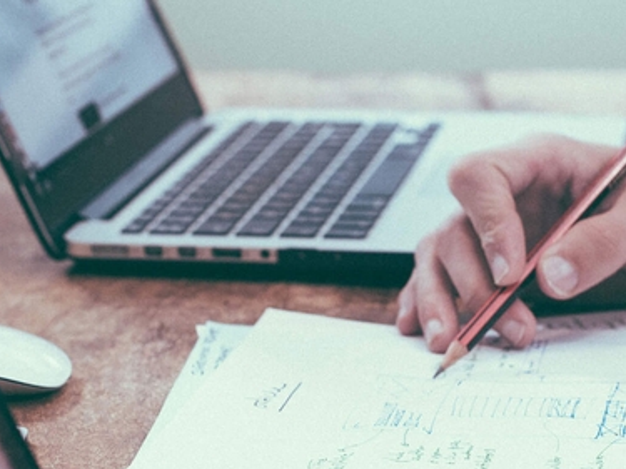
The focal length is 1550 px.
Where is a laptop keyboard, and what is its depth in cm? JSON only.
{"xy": [291, 182], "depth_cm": 77.3}
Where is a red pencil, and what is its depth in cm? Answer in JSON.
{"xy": [566, 222], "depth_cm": 62.6}
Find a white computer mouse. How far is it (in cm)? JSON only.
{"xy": [19, 359], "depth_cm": 61.7}
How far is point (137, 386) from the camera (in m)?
0.620
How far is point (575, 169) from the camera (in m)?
0.667
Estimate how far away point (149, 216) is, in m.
0.742
